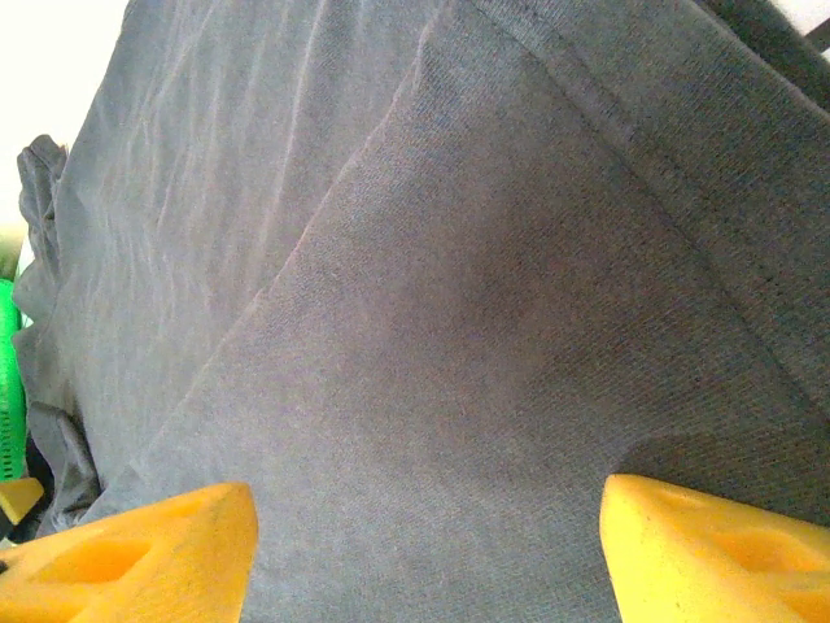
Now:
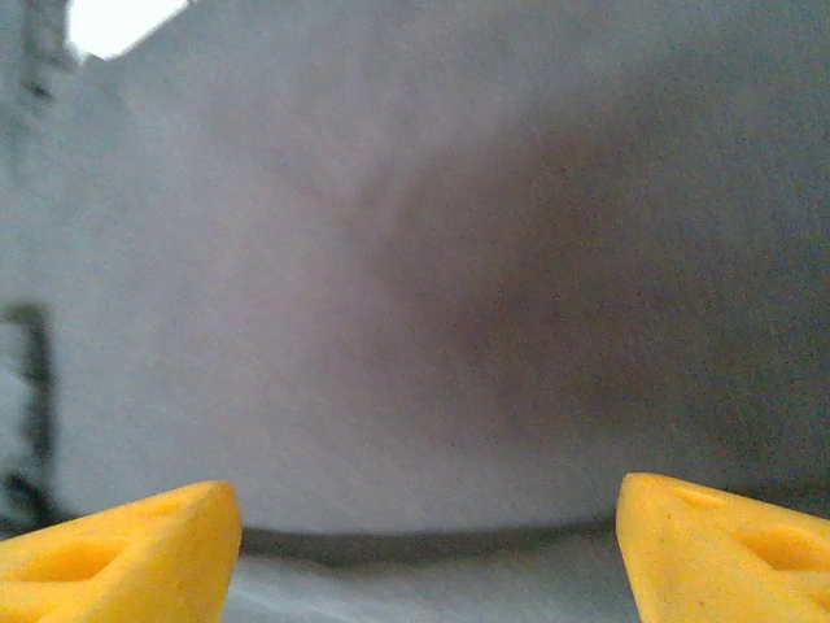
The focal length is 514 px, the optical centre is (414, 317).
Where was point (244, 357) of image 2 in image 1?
[154, 380]
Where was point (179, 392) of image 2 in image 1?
[137, 414]
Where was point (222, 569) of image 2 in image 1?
on the gripper
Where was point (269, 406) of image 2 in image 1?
[166, 407]
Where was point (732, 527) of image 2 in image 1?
on the gripper
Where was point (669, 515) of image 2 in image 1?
on the gripper
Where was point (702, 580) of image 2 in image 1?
on the gripper
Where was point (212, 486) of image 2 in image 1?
on the gripper
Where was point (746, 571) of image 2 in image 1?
on the gripper
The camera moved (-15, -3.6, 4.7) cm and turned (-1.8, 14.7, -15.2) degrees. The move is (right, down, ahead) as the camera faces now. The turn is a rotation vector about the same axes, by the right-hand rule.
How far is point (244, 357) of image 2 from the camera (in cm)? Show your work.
Same point in image 1: (154, 380)
Lens distortion: small
Without the rotation = (154, 380) rotated by (1.8, -14.7, 15.2) degrees = (-47, 271)
Shift in x = -47 - 244 = -291 px
Pixels from centre = -47 - 414 = -461 px
Depth = (focal length · move right - pixels from centre · move ahead) / shift = (514 · (-15) - (-461) · 4.7) / (-291) = (-7710 - (-2166.7)) / (-291) = -5543.3 / (-291) = 19.0 cm
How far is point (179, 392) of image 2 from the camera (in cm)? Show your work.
Same point in image 1: (137, 414)
Lens distortion: small
Without the rotation = (137, 414) rotated by (1.8, -14.7, 15.2) degrees = (-81, 305)
Shift in x = -81 - 179 = -260 px
Pixels from centre = -81 - 414 = -495 px
Depth = (focal length · move right - pixels from centre · move ahead) / shift = (514 · (-15) - (-495) · 4.7) / (-260) = (-7710 - (-2326.5)) / (-260) = -5383.5 / (-260) = 20.7 cm
